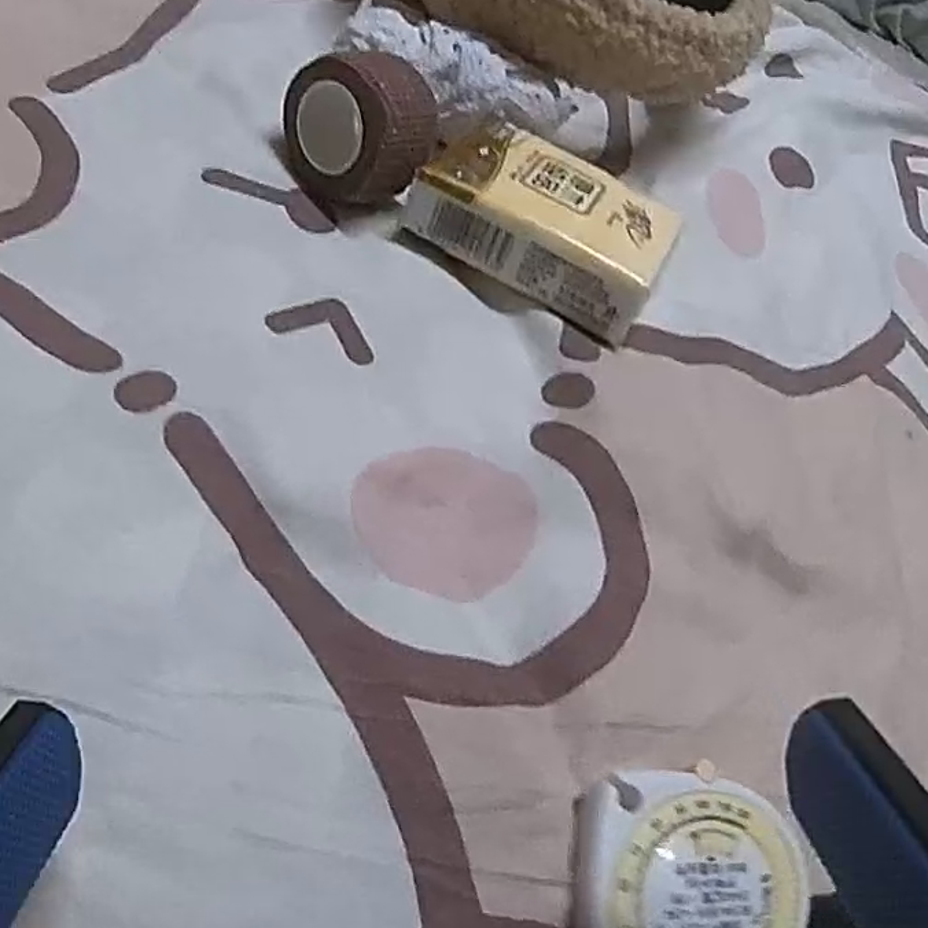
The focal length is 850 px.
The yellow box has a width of 71 mm.
